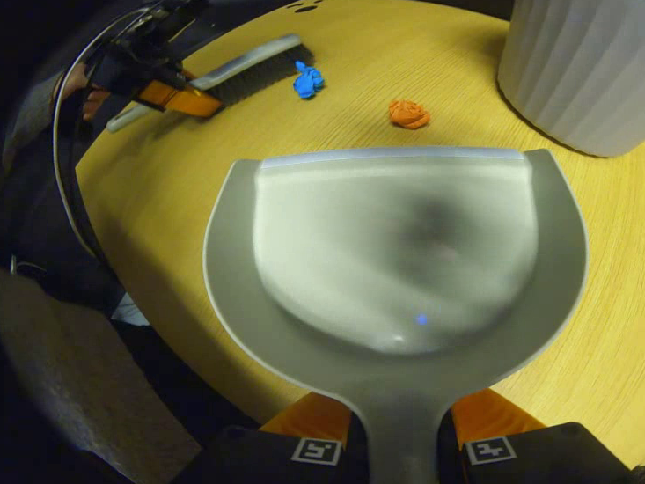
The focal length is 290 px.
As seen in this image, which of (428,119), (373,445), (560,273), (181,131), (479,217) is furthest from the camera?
(181,131)

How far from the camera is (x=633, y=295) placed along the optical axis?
122 millimetres

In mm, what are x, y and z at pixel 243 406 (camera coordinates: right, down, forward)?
(-82, 160, 204)

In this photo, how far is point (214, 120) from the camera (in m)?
0.322

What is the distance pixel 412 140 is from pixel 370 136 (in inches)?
1.56

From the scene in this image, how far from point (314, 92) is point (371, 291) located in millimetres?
262

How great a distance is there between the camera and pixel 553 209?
123 mm

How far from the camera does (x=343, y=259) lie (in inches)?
6.87

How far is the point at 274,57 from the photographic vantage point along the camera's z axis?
28.2cm

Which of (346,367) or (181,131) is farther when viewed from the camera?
(181,131)

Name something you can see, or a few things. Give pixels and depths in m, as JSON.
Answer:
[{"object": "dustpan", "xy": [399, 249], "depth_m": 0.166}]

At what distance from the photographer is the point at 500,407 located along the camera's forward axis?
0.254ft

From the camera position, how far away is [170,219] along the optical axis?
11.32 inches

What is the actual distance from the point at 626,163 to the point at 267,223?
355 mm

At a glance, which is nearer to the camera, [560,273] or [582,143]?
[560,273]

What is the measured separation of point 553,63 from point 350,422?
28.2 centimetres

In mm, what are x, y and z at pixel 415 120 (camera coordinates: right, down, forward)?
(77, -126, 221)

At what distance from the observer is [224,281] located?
0.157 m
